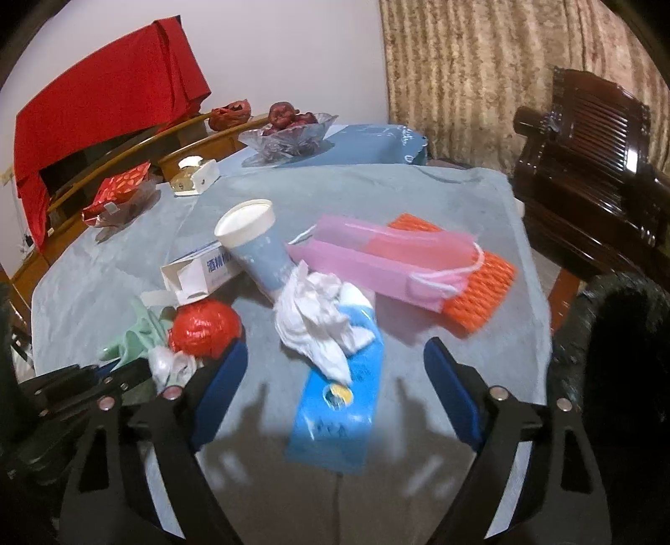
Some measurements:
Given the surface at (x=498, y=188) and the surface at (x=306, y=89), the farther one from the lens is the surface at (x=306, y=89).
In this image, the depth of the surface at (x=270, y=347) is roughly 18.5 cm.
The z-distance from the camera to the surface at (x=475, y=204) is 26.8 cm.
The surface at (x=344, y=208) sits 33.3 cm from the camera.
